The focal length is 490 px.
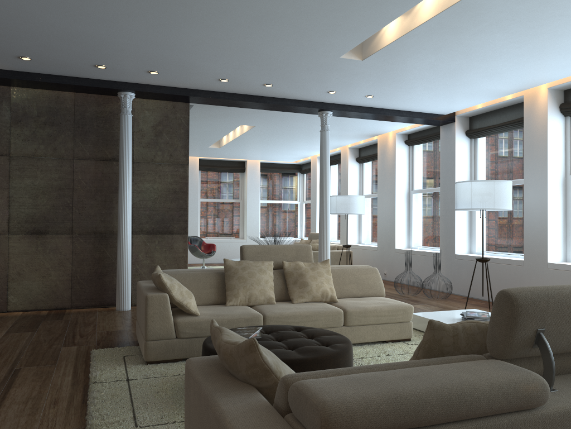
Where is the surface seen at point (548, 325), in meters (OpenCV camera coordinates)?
(0.96, 0.40, 1.80)

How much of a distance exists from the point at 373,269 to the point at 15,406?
3.61 metres

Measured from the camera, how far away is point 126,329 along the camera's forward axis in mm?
5374

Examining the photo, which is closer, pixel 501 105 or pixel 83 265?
pixel 83 265

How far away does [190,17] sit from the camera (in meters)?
4.41

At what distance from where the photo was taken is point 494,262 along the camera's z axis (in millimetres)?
7456

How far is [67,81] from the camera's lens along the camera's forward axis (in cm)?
622

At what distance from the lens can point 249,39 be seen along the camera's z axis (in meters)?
4.93

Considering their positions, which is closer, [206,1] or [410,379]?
[410,379]

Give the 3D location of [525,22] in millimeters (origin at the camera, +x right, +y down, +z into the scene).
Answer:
(2168, -1730, 4467)

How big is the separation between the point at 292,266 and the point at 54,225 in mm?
3477

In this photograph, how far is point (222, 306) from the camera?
4579 mm

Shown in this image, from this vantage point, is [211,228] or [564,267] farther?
[211,228]

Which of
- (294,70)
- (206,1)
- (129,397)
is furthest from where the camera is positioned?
(294,70)

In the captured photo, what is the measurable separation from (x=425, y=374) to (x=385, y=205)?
8.95 metres

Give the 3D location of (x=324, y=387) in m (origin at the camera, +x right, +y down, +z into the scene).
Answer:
(0.11, 0.50, 1.43)

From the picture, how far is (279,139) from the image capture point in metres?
10.8

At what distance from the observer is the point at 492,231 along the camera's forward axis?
7962 millimetres

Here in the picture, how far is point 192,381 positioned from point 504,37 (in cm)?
450

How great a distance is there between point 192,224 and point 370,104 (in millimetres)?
7715

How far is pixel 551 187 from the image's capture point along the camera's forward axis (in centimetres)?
661

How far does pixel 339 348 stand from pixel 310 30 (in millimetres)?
2991

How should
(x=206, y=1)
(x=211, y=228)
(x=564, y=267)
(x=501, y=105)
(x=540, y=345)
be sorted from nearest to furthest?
(x=540, y=345) → (x=206, y=1) → (x=564, y=267) → (x=501, y=105) → (x=211, y=228)
